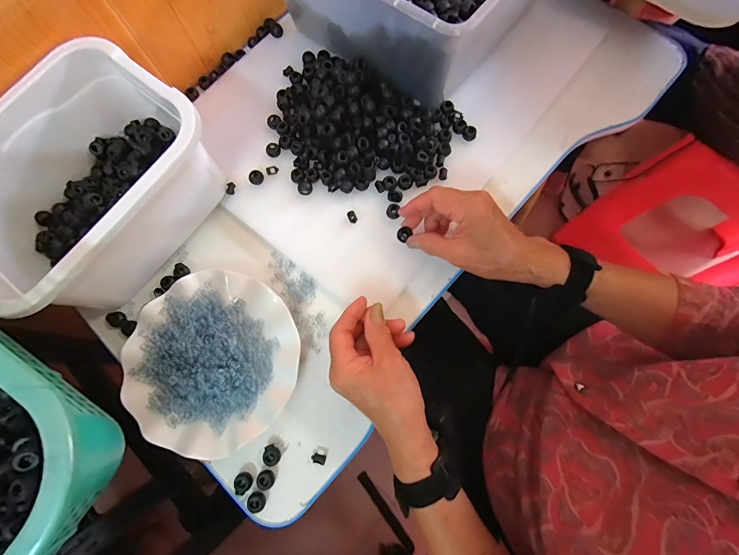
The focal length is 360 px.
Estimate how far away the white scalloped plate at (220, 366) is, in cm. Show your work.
Edge pixels: (210, 269), (210, 461)
True span ≈ 20.8 cm
Span in the image = 461 − 269 = 192 px
Distance from the camera = focal length × true span ÷ span in the image = 360 × 20.8 ÷ 192 = 39.0 cm
